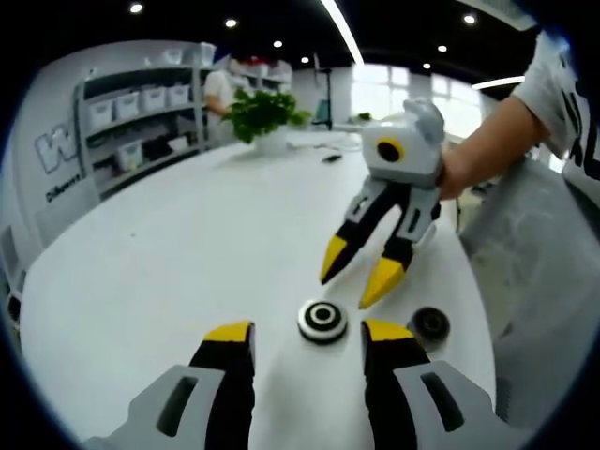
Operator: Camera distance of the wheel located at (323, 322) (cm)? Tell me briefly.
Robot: 14.6 cm, roughly.
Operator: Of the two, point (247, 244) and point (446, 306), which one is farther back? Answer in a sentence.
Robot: It's point (247, 244).
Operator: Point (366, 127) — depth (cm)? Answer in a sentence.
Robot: Point (366, 127) sits about 16.2 cm away.
